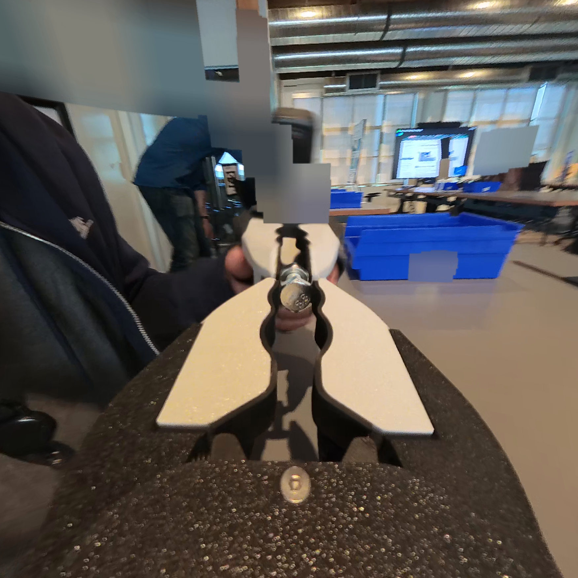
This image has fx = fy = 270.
### Of the spot at pixel (333,27) and the spot at pixel (69,192), which sits deeper in the scene?
The spot at pixel (333,27) is further.

### Work out which of the spot at pixel (143,215) and the spot at pixel (386,369) is closer to the camera.
The spot at pixel (386,369), by the look of it.

### So how much further back is the spot at pixel (377,55) than the spot at pixel (501,1), then (m)? Roughly is fine.
Depth difference is 0.9 metres.

